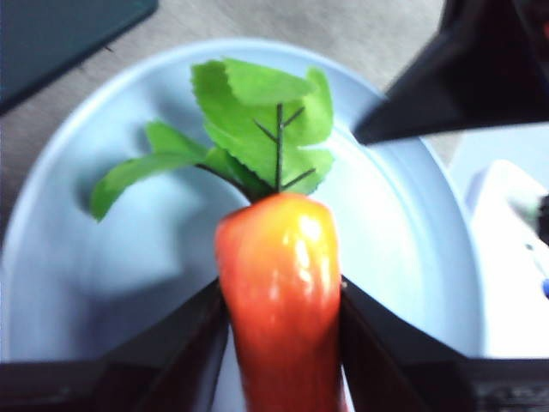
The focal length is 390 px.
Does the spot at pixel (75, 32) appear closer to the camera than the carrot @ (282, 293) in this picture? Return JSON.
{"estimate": false}
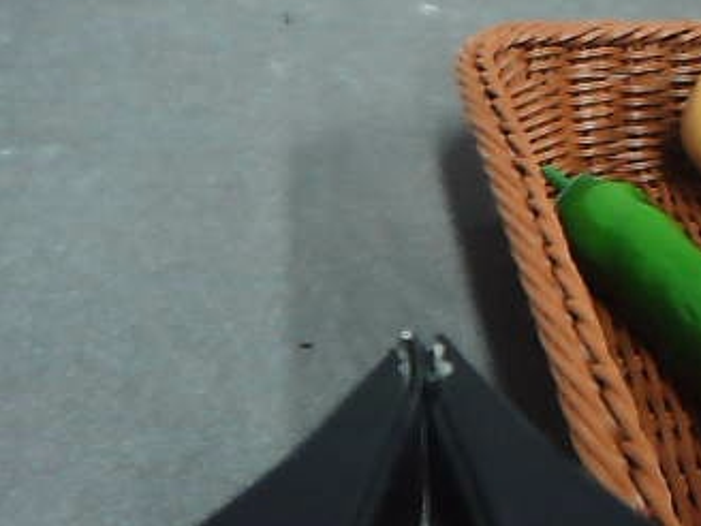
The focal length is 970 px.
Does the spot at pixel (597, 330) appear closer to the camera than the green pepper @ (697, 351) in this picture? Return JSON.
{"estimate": true}
